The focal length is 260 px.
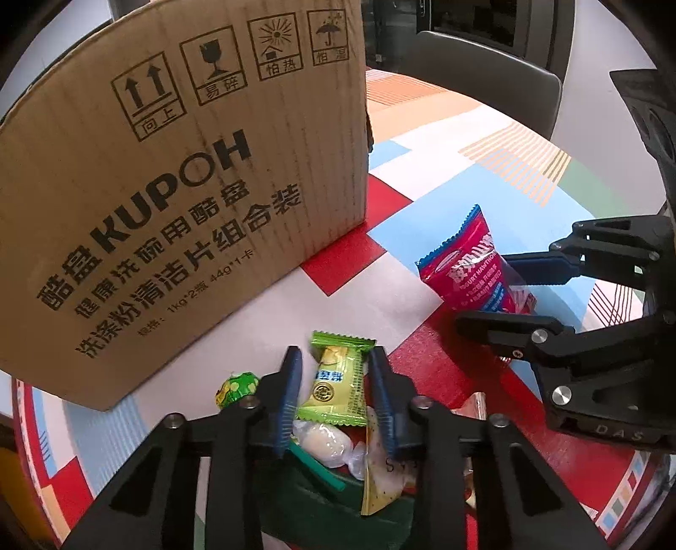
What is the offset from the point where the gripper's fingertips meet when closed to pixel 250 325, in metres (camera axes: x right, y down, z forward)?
(-0.049, -0.013, 0.013)

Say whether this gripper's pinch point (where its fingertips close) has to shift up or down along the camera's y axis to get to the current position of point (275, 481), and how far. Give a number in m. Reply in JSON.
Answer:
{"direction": "down", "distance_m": 0.054}

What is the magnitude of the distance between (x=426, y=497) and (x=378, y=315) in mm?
103

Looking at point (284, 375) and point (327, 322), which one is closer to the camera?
point (284, 375)

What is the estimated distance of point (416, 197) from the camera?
18.4cm

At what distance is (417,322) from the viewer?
0.446 ft

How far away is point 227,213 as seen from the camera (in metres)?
0.095

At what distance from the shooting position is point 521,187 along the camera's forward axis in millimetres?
188

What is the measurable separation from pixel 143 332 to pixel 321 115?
0.423 ft

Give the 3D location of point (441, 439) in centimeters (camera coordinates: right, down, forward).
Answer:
(3.0, 4.3, 6.0)

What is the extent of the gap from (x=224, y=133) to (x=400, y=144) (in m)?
0.206

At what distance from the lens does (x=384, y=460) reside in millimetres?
83

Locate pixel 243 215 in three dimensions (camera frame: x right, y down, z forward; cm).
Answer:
(-3.9, -3.0, 10.1)

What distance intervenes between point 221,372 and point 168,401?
1.69 inches

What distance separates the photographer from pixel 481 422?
68mm

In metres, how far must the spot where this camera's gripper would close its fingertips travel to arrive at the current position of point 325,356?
0.011

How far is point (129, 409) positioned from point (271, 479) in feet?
0.363

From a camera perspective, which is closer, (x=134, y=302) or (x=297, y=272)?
(x=134, y=302)

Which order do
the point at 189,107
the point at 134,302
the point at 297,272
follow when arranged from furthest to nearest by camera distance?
the point at 297,272
the point at 134,302
the point at 189,107

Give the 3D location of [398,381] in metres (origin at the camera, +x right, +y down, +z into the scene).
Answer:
(0.024, 0.036, 0.093)

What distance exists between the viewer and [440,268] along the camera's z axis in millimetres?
110

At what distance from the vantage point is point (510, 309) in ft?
0.363

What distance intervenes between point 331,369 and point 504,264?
0.319ft

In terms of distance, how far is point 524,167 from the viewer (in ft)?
0.672

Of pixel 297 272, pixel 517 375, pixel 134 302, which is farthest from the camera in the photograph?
pixel 297 272

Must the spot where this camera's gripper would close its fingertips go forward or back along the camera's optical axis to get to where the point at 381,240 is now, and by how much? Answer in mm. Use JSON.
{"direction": "forward", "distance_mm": 35}

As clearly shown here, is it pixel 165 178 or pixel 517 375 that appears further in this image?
pixel 517 375
